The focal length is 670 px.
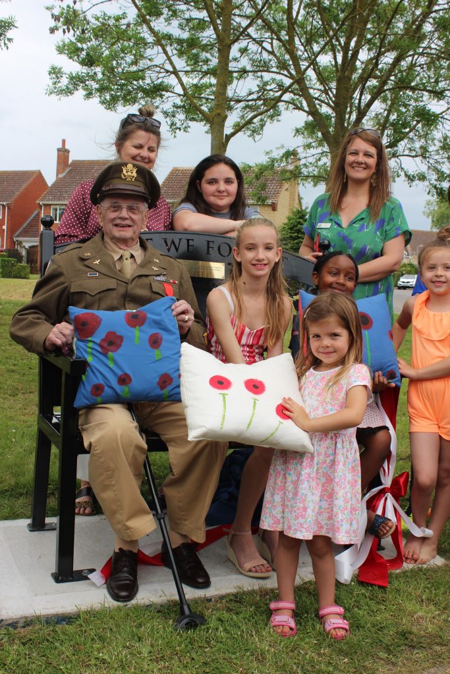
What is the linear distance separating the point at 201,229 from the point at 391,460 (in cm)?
168

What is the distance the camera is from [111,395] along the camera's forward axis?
2889 millimetres

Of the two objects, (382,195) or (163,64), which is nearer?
(382,195)

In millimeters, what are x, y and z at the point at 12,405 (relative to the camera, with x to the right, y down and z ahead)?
(-2017, 653, 6340)

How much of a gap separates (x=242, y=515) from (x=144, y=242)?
4.78ft

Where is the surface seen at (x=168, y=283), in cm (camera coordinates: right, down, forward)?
(-29, -27, 341)

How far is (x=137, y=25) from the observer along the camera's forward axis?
11148 mm

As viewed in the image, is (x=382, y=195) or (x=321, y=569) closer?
(x=321, y=569)

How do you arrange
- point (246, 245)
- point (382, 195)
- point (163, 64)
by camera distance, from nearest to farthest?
point (246, 245) < point (382, 195) < point (163, 64)

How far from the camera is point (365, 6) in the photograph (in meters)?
11.5

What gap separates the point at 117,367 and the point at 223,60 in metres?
9.07

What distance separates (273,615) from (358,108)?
1186 centimetres

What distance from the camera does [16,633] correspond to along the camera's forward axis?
249cm

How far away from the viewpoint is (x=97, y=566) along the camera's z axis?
3.10 m

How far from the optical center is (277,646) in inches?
99.3

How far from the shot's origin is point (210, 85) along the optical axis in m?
12.4

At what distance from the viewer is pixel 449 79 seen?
40.6 feet

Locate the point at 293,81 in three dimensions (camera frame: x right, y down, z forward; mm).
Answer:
(1268, -4726, 12383)

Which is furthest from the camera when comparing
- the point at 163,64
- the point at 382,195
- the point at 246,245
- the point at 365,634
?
the point at 163,64

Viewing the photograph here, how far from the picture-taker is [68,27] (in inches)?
420

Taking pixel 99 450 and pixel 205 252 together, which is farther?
pixel 205 252

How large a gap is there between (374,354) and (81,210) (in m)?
1.84

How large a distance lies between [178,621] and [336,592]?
0.80 m
